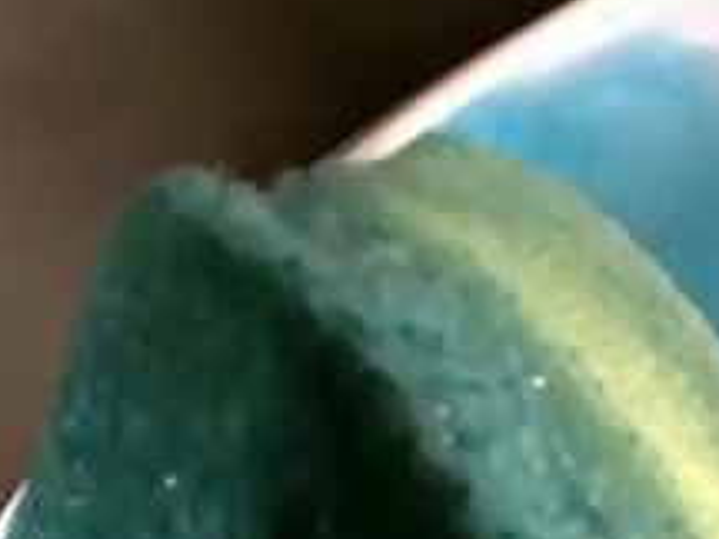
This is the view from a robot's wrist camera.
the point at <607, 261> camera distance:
88 mm
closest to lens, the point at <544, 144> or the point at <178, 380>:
the point at <178, 380>
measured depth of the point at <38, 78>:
80 mm
